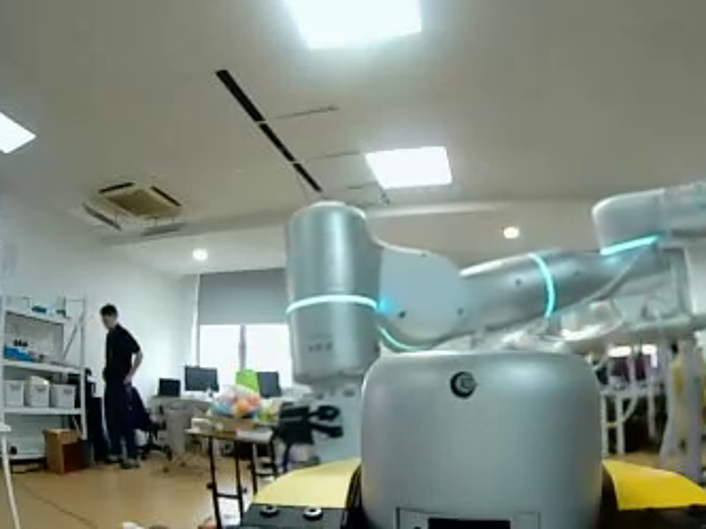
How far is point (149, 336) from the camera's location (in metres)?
5.301

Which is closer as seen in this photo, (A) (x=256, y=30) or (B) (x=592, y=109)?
(A) (x=256, y=30)

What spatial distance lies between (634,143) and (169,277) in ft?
18.135

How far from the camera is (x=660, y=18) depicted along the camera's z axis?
160.2cm

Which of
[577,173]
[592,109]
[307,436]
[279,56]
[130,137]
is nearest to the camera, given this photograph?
[307,436]

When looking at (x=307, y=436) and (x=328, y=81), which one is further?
(x=328, y=81)

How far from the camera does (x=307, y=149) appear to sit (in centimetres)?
328.5

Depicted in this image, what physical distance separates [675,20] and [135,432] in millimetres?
6030

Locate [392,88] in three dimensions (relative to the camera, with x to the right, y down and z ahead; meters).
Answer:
(0.187, -1.038, 2.523)

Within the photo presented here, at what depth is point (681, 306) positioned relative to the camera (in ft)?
5.811

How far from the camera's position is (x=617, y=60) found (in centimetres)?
199.9

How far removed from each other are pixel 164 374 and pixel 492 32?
5281 mm

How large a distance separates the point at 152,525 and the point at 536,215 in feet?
13.906

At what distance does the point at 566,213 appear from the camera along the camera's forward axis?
4000 millimetres

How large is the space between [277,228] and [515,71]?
9.493 ft

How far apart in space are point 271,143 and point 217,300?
3011mm

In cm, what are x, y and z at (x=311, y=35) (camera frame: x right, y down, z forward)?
(-27.0, -110.9, 202.1)

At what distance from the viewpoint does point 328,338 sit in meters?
0.444

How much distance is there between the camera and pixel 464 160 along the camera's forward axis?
3.338 meters

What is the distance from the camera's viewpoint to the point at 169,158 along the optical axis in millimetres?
3323

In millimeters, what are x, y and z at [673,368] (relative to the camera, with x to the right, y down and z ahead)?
(1629, 562, 1865)

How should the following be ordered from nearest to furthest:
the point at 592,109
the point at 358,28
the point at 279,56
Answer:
the point at 358,28 < the point at 279,56 < the point at 592,109
